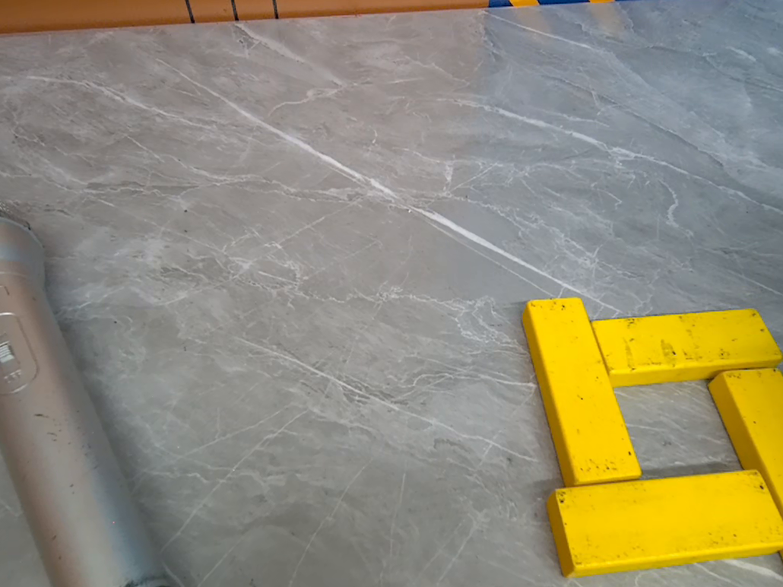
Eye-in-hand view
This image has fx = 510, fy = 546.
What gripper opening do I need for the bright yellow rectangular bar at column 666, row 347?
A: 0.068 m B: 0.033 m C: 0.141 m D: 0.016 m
B
